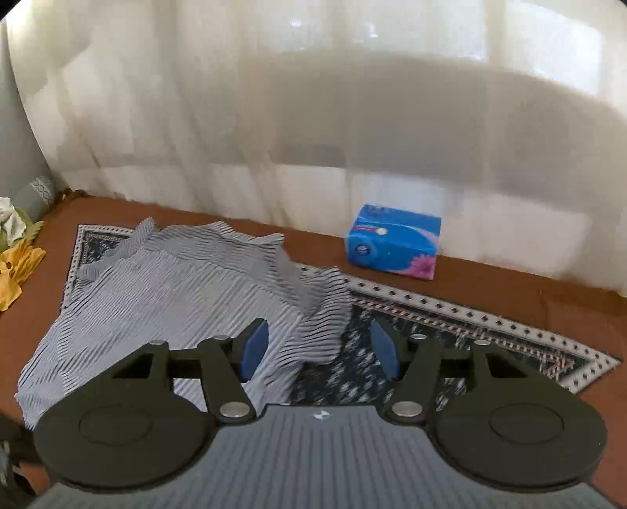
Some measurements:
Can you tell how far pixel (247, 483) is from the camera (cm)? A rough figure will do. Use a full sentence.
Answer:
In this image, the depth of pixel (247, 483) is roughly 3 cm.
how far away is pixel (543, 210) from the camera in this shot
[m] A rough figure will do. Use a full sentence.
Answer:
In this image, the depth of pixel (543, 210) is roughly 0.32 m.
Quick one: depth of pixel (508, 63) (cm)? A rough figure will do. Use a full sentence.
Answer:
Measured from the camera, pixel (508, 63) is 23 cm away.
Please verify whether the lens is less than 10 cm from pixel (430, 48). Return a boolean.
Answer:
false
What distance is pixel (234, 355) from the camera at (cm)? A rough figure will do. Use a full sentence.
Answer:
From the lens, pixel (234, 355) is about 9 cm away.
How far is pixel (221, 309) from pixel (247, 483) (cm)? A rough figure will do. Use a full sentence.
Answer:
The vector from pixel (221, 309) to pixel (247, 483) has a length of 37 cm.
